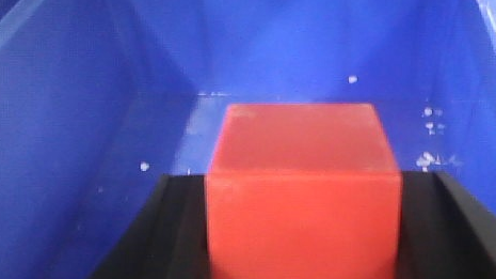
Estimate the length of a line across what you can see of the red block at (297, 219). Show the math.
True size ≈ 3.6 cm
Edge pixels: (207, 219), (400, 219)
Size in the image = 400 - 207 = 193 px
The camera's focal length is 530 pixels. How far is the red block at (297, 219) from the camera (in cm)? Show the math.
Depth = focal length × true size / size in the image = 530 × 3.6 / 193 = 9.9 cm
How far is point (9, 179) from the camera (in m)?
0.353
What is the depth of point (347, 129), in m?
0.111
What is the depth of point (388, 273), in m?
0.103
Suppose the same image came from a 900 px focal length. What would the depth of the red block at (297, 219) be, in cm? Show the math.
Depth = focal length × true size / size in the image = 900 × 3.6 / 193 = 16.8 cm
